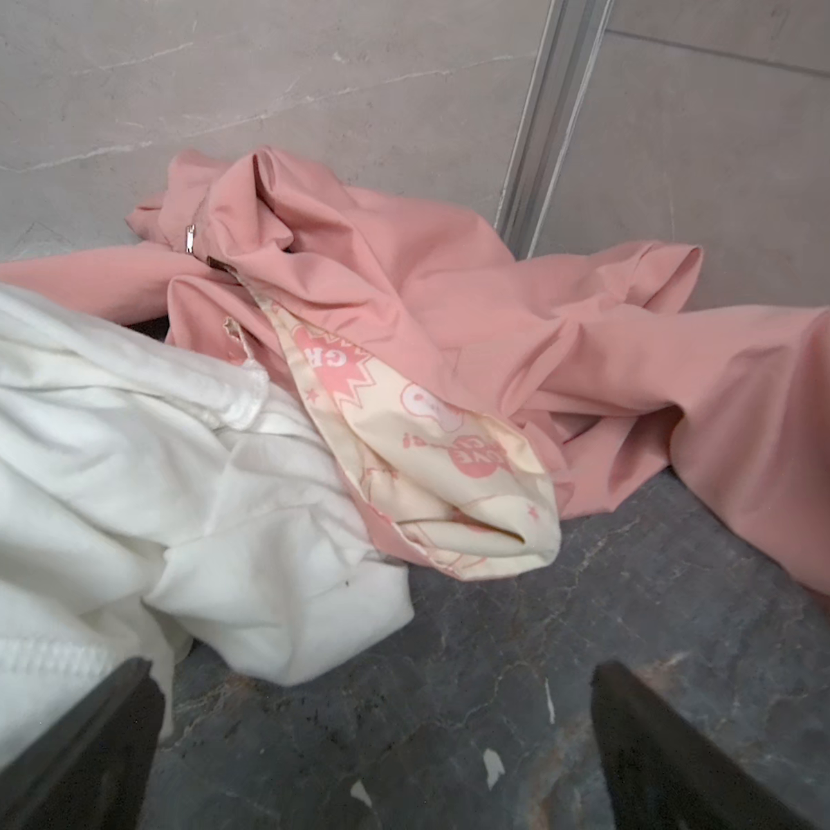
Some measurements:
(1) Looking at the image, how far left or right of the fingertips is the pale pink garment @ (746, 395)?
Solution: Right 16.1 cm.
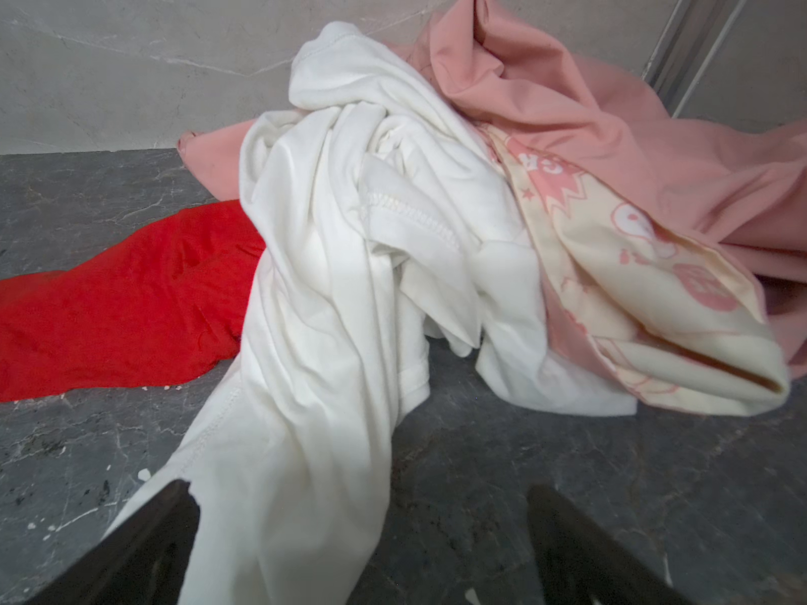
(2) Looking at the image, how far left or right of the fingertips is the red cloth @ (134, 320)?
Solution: Left 13.8 cm.
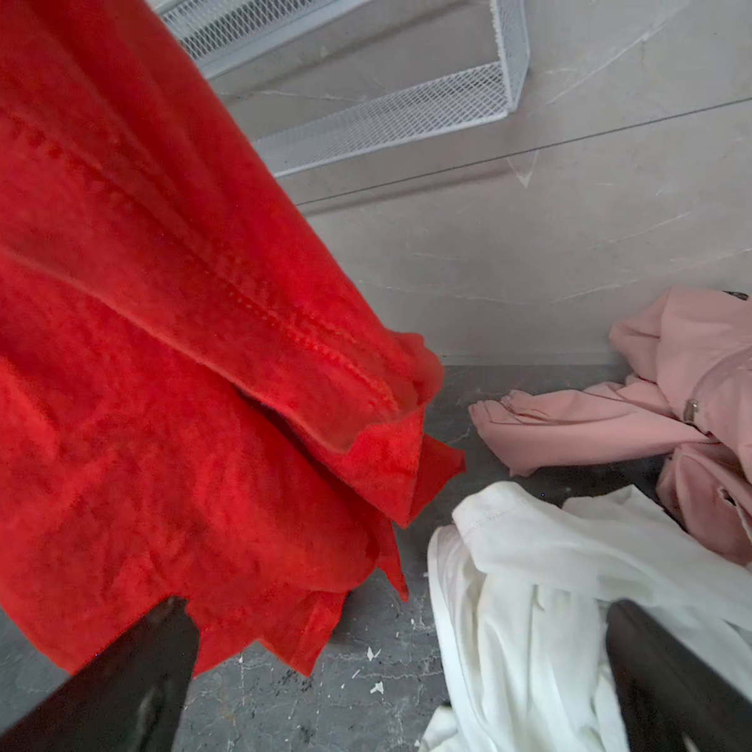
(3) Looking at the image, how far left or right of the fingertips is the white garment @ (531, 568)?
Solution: Right 7.4 cm.
